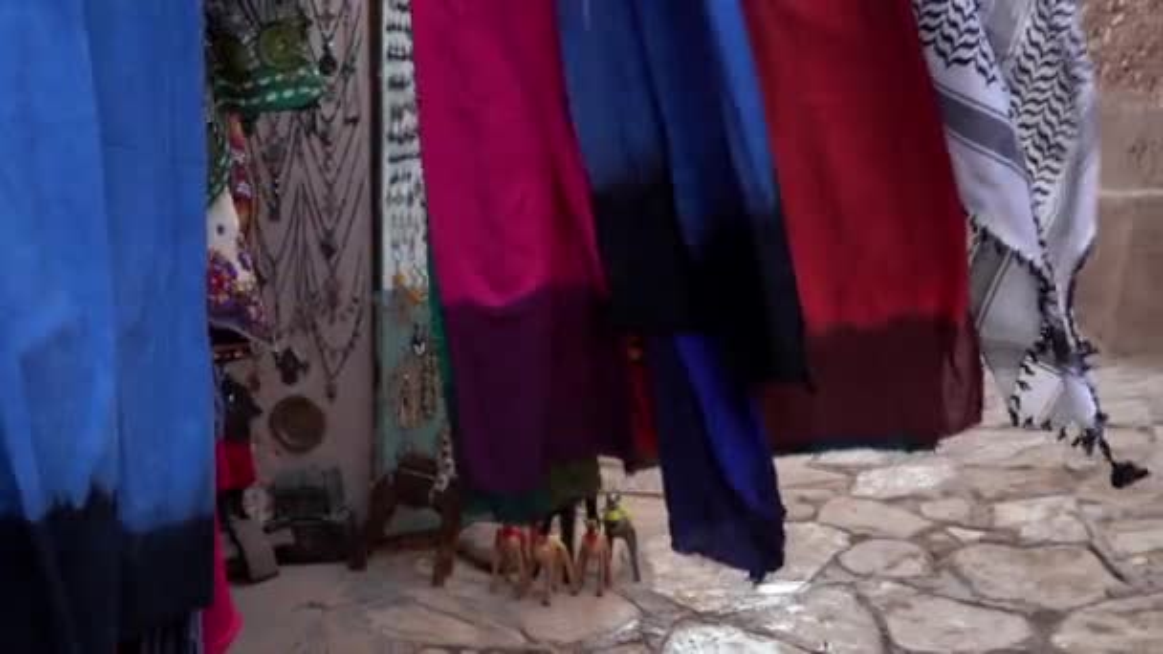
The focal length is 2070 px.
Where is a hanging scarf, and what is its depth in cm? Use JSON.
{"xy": [714, 461], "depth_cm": 395.8}
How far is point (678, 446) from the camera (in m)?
3.967
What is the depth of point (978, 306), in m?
4.003
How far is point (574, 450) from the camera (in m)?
4.083
